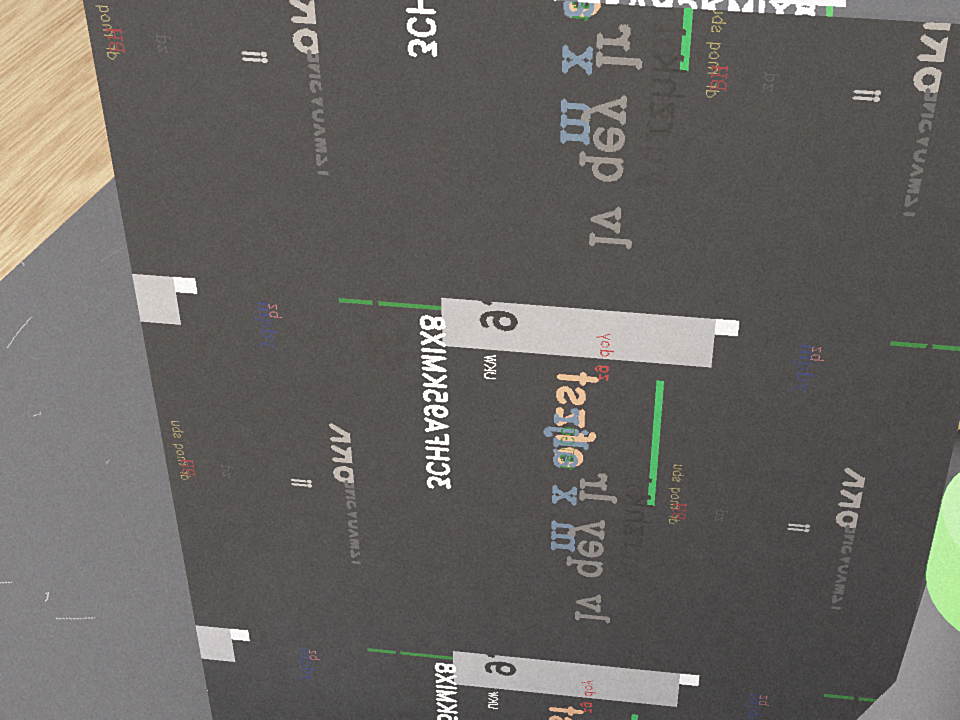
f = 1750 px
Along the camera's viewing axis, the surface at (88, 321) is 0.694 metres out.
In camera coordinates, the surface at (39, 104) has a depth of 2.552 metres.
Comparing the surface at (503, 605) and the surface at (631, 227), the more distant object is the surface at (503, 605).
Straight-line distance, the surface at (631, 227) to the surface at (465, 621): 0.144 metres.
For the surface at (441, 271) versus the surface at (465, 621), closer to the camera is the surface at (441, 271).
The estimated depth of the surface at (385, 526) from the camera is 0.462 metres.
